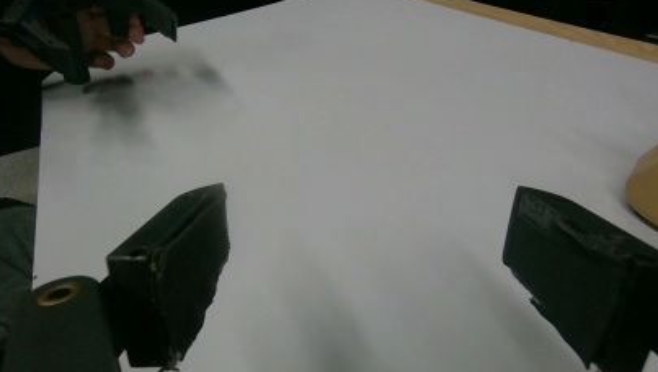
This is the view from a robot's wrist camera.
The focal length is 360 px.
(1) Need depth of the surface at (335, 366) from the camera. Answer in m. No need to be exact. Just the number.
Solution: 0.15
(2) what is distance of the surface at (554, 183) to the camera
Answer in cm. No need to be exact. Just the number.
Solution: 22
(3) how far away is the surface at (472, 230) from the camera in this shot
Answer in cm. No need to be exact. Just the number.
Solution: 20
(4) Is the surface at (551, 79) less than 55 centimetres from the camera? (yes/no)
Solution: yes
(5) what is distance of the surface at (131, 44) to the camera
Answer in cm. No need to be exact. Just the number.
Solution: 37
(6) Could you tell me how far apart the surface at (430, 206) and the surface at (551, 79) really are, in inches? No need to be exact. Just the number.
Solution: 8
